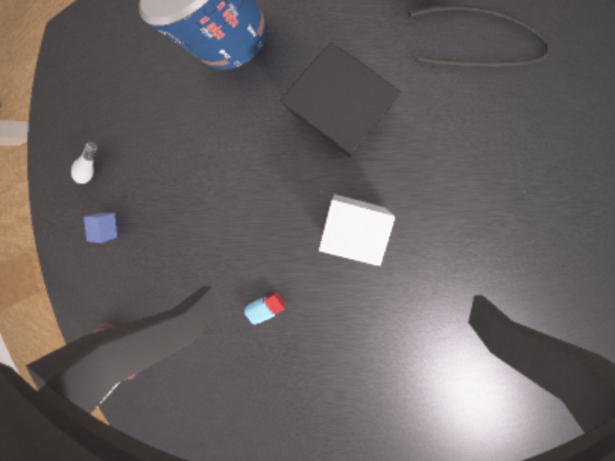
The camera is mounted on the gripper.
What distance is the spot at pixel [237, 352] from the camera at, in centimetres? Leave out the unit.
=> 29.6
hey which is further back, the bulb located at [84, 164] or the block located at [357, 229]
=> bulb
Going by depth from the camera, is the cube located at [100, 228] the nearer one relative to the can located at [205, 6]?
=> No.
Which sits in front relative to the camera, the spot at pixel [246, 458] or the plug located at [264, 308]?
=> plug located at [264, 308]
